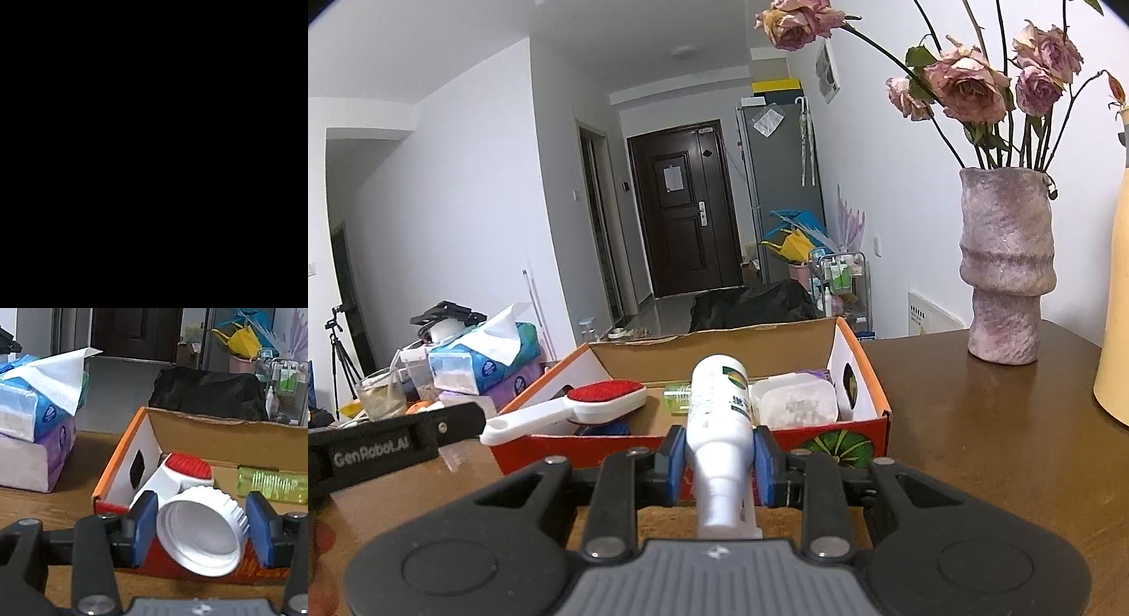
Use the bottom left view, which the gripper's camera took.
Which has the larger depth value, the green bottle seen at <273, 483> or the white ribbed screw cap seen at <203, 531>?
green bottle
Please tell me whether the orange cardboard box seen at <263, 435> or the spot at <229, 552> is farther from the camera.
orange cardboard box seen at <263, 435>
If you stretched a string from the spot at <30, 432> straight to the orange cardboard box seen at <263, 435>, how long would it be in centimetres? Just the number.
29.7
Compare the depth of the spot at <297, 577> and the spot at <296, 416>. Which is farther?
spot at <296, 416>
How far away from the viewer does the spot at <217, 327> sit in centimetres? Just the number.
273.4
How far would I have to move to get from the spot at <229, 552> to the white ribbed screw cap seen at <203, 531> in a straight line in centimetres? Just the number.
1.5
